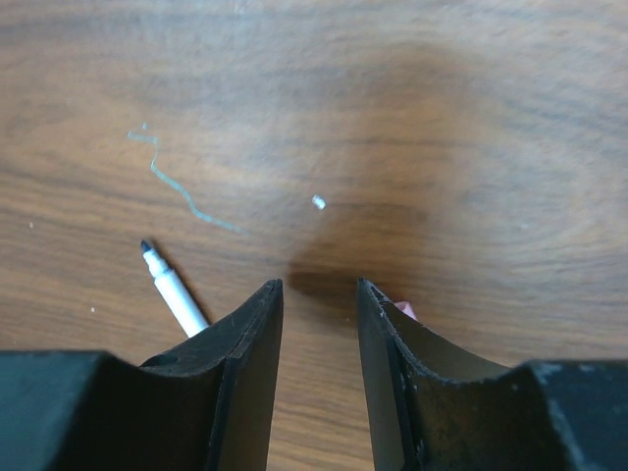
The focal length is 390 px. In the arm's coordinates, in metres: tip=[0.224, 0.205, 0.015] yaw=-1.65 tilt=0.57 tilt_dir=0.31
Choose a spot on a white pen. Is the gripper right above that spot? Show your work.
White pen: pixel (173, 291)
Where the gripper would land: (321, 281)
Gap right in the picture ≈ -0.063 m
Gap up in the picture ≈ -0.010 m
Picture right, in the arm's axes = (cos(yaw), sin(yaw)) = (cos(-1.65), sin(-1.65)) = (-0.079, -0.997)
Picture up, in the arm's axes = (-sin(yaw), cos(yaw)) = (0.997, -0.079)
Move = gap right * picture right + gap up * picture up = -0.063 * (-0.079, -0.997) + (-0.010) * (0.997, -0.079) = (-0.005, 0.064) m
Goal = tip + move = (0.224, 0.205) + (-0.005, 0.064) = (0.219, 0.269) m
Length of the move = sqrt((-0.005)^2 + 0.064^2) = 0.064 m
Lined up (within 0.02 m)? 0.064 >= 0.02, so no
